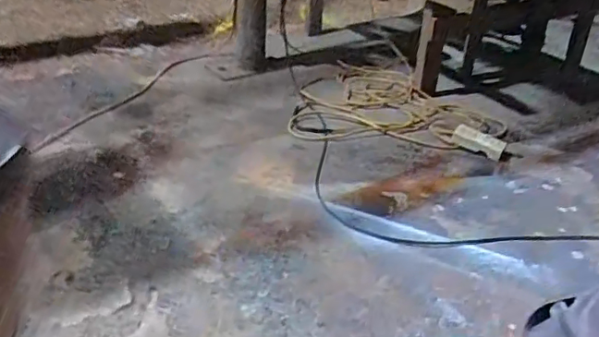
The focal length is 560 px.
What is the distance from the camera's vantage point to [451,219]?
1.157 metres

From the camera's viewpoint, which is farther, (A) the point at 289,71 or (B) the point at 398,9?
(B) the point at 398,9

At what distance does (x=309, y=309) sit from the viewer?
0.920 meters

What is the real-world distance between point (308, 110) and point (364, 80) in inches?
11.40

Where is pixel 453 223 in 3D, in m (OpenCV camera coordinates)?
(0.313, 0.113, 1.142)

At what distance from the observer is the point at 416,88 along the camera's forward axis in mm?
1743

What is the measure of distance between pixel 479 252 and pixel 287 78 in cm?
98.4

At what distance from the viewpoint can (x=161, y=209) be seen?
117.5cm

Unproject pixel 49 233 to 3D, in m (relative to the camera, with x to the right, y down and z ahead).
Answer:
(-0.464, 0.120, 1.032)

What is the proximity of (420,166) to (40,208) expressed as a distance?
84.3 cm

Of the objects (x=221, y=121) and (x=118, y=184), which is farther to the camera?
(x=221, y=121)

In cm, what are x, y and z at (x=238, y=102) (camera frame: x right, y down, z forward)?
(-18.0, -19.5, 163.8)

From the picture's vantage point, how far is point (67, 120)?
5.030 feet

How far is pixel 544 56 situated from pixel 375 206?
1271 millimetres

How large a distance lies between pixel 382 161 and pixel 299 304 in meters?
0.543

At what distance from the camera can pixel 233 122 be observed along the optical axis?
1.529 metres

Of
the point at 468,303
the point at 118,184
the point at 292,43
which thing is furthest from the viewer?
the point at 292,43

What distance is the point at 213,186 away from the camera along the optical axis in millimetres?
1288

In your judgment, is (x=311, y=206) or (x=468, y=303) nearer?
(x=468, y=303)

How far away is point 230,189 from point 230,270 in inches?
11.58

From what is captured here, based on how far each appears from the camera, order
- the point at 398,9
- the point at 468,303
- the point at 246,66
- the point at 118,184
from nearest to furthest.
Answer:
1. the point at 468,303
2. the point at 118,184
3. the point at 246,66
4. the point at 398,9

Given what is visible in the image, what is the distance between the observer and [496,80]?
1874 millimetres

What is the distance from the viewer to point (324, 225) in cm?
111.8
